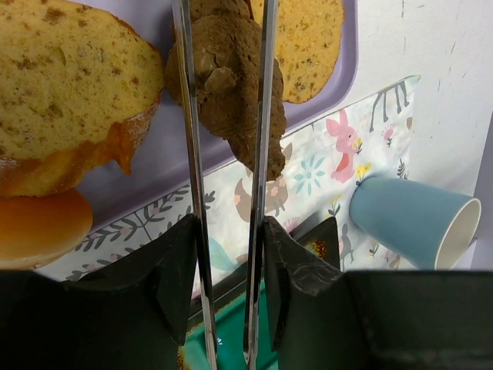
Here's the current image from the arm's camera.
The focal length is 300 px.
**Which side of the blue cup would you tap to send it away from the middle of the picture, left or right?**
left

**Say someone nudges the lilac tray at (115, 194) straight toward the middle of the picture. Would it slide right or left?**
right

